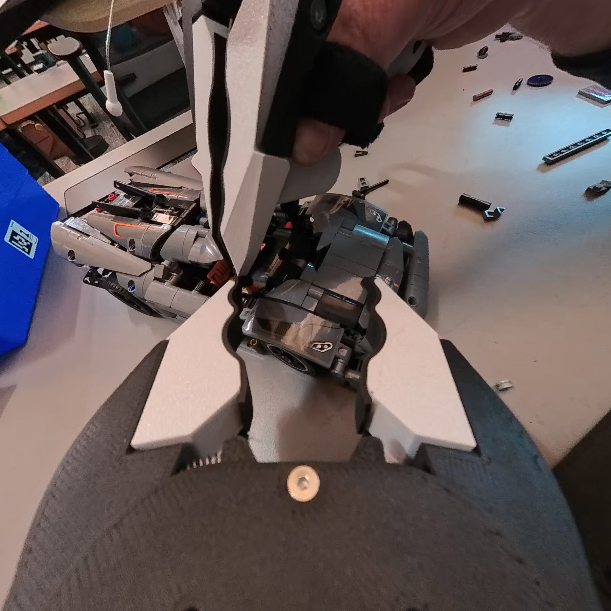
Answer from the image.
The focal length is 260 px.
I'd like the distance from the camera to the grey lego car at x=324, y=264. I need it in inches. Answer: 5.9 in
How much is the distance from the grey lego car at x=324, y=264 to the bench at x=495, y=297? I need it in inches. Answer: 4.9 in
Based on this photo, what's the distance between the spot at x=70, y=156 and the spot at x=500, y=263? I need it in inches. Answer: 133.8 in
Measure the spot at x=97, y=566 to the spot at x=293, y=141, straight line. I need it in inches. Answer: 4.6 in
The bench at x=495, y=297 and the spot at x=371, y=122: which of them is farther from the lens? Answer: the bench at x=495, y=297
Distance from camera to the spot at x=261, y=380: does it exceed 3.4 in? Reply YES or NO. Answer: YES
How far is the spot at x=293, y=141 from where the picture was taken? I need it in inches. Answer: 3.6 in
